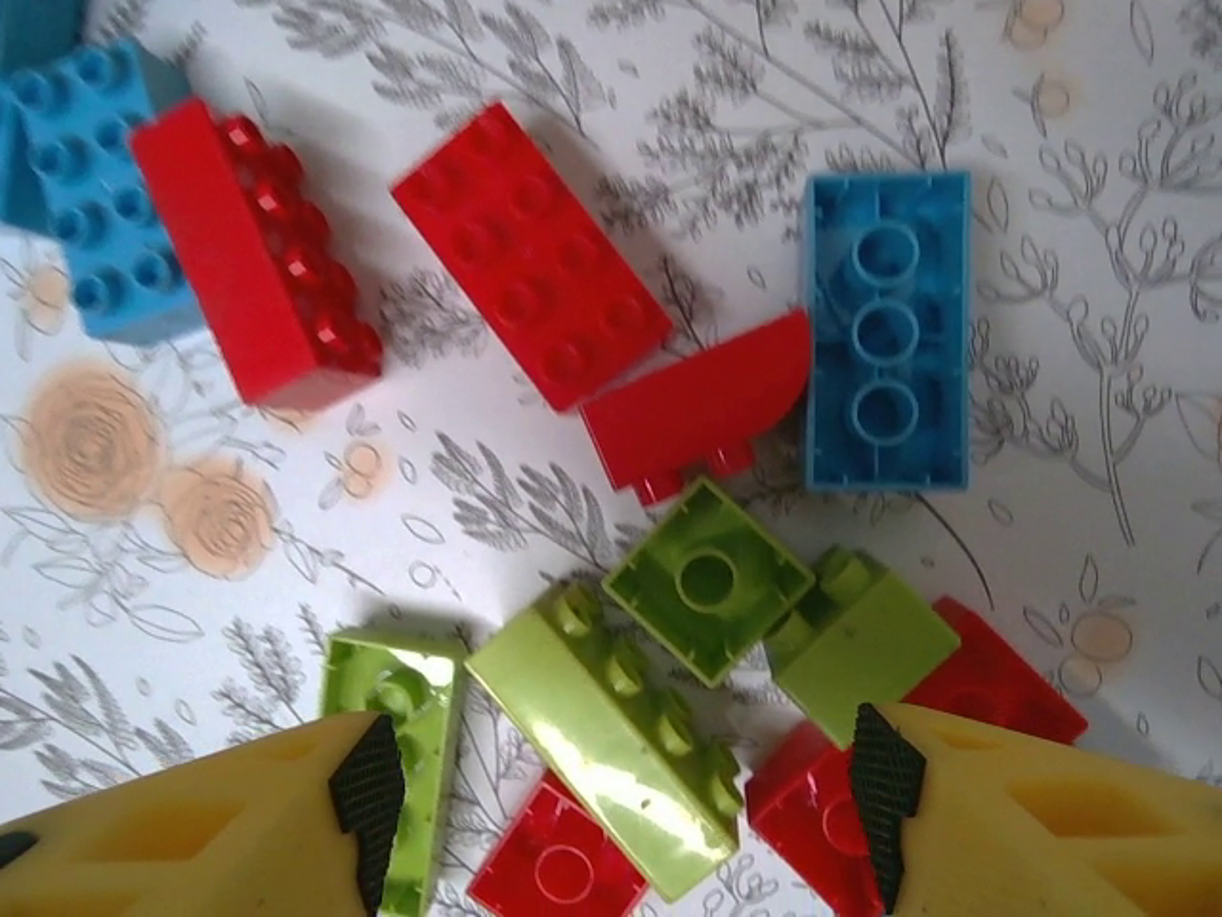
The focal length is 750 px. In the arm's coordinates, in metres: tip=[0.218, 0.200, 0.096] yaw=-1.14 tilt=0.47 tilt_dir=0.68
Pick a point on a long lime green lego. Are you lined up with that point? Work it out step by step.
Long lime green lego: at (611, 734)
Where the gripper would land: (658, 635)
Error right in the picture ~ -0.009 m
Error up in the picture ~ -0.018 m
Picture right, in the arm's axes = (cos(yaw), sin(yaw)) = (cos(-1.14), sin(-1.14)) = (0.418, -0.909)
Picture up, in the arm's axes = (-sin(yaw), cos(yaw)) = (0.909, 0.418)
Move = error right * picture right + error up * picture up = -0.009 * (0.418, -0.909) + (-0.018) * (0.909, 0.418) = (-0.020, 0.001) m
Goal = tip + move = (0.218, 0.200) + (-0.020, 0.001) = (0.198, 0.201) m
Distance to move = sqrt((-0.020)**2 + 0.001**2) = 0.02002 m
Lined up (within 0.02 m)? 0.02002 >= 0.02, so no
